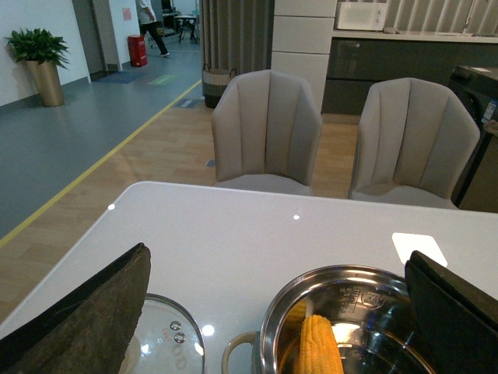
**Question:** find the forward offset of the small silver knob seen at (180, 337) from the fingertips along the approach axis
(A) 214 mm (B) 143 mm (C) 319 mm (D) 477 mm
**Answer:** A

**Question:** State whether the small silver knob seen at (180, 337) appears left or right of the gripper.
(A) right (B) left
**Answer:** B

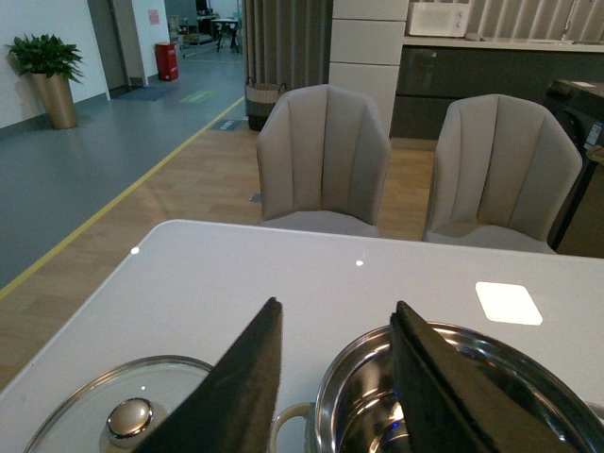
**Question:** find the forward offset of the pot seen at (513, 376) from the fingertips along the approach axis
(A) 317 mm (B) 1241 mm (C) 628 mm (D) 160 mm
**Answer:** D

**Question:** State whether the silver knob seen at (128, 417) appears left or right of the gripper.
(A) left (B) right
**Answer:** A

